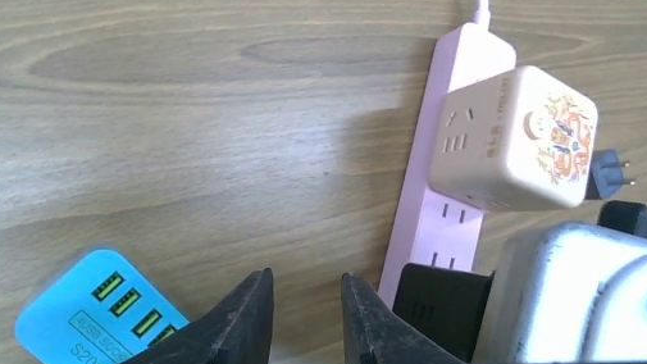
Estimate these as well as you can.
[request] Imagine arms parked at each side of the frame. Which arm, right or left, would need to stretch more to reach the pink power strip?
[reply] left
[request] To centre the pink power strip in the photo, should the pink power strip be slid right or left, as seen from the camera?
[reply] left
